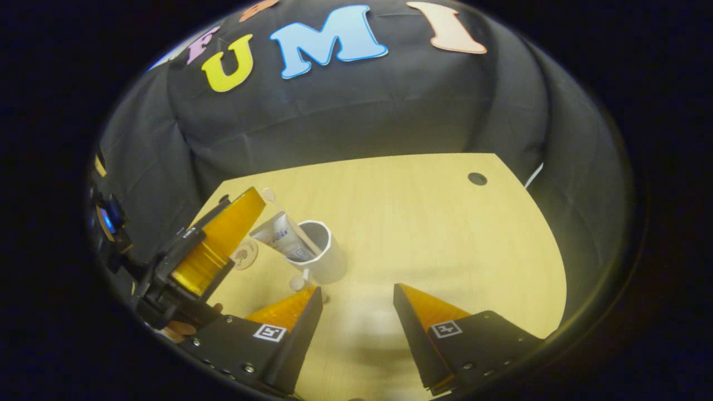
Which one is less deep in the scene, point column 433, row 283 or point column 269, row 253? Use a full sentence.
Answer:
When point column 433, row 283 and point column 269, row 253 are compared by distance to the camera, the closer is point column 433, row 283.
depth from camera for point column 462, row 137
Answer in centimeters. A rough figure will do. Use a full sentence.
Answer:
The distance between the lens and point column 462, row 137 is 45cm.
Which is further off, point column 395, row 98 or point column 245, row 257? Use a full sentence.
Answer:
Between point column 395, row 98 and point column 245, row 257, the object deeper in the scene is point column 395, row 98.
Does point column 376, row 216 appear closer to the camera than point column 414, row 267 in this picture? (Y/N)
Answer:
N
